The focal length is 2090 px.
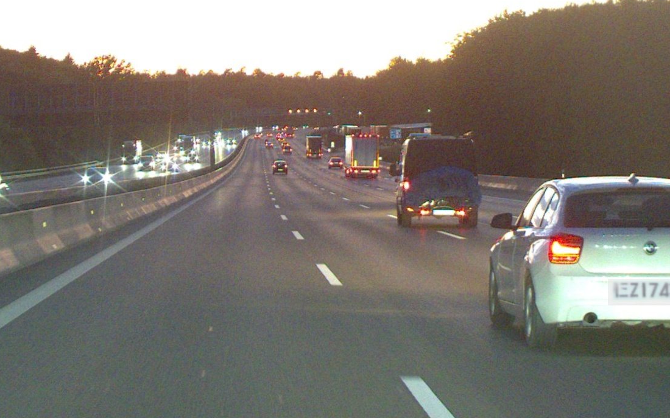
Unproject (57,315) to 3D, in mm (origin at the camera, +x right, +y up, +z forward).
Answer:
(-2690, -1024, 20157)

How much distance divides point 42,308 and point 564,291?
6.78 m

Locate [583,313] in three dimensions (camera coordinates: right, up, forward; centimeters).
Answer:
(185, -77, 1562)

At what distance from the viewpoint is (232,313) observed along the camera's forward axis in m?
20.4

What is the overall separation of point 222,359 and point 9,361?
1.61 metres

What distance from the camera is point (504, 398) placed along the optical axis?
13280 millimetres

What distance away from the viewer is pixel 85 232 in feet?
128

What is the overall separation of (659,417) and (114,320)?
808cm

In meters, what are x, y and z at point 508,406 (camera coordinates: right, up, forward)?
(1.06, -1.21, 12.86)

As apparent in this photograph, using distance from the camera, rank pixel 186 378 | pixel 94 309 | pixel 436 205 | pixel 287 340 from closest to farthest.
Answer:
pixel 186 378 → pixel 287 340 → pixel 94 309 → pixel 436 205

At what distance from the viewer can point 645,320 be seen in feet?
50.1

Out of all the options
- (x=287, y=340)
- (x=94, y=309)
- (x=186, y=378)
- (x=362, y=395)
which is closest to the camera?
(x=362, y=395)

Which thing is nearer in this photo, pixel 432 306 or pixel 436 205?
pixel 432 306

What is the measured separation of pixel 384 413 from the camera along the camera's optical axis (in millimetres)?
12482

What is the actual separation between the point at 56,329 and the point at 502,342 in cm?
401

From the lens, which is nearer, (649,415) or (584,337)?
(649,415)

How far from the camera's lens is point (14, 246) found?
29.2 meters

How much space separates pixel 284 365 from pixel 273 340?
2363mm

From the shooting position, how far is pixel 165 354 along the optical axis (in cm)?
1624

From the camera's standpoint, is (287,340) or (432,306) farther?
(432,306)

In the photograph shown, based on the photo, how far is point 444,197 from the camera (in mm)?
52024

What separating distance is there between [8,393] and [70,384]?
605mm

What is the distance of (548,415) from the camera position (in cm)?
1253
